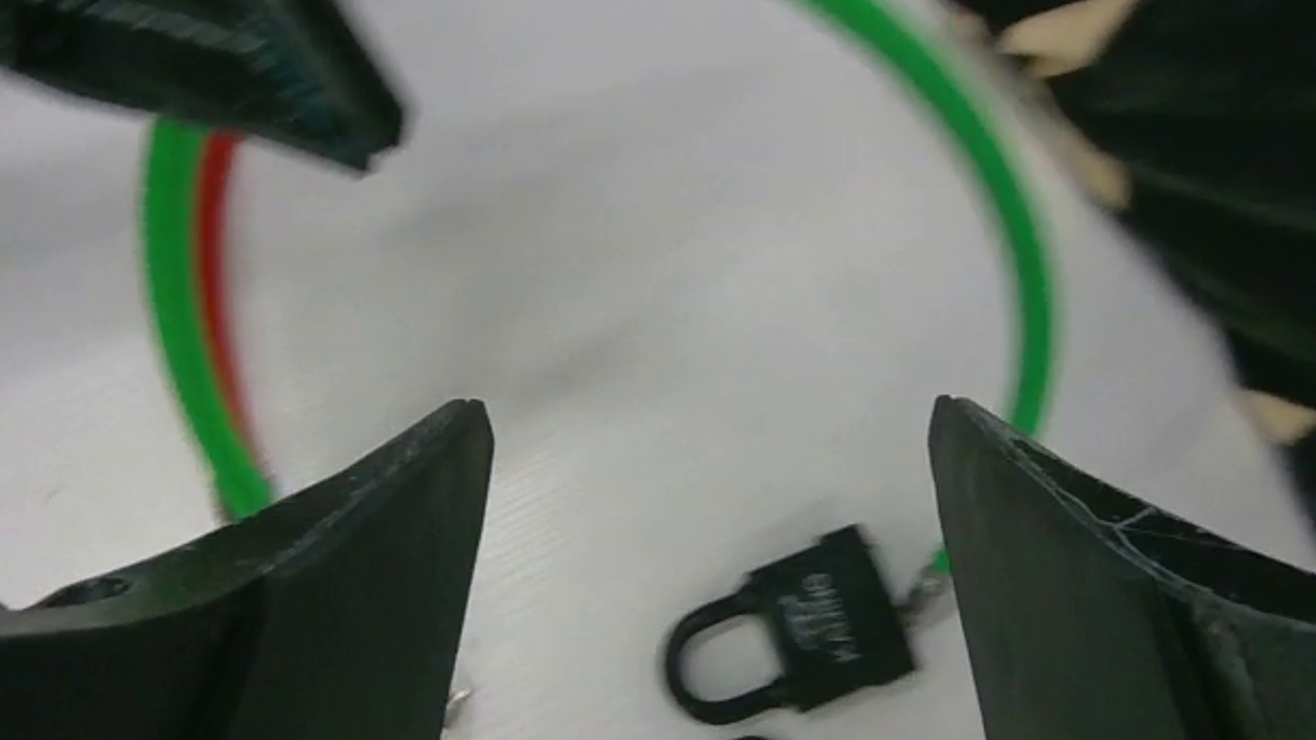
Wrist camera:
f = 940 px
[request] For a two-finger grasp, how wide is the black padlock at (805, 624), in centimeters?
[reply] 5.1 centimeters
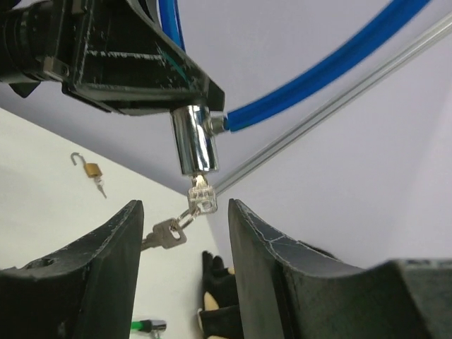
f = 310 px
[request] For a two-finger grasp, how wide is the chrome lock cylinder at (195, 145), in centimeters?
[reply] 2.2 centimeters
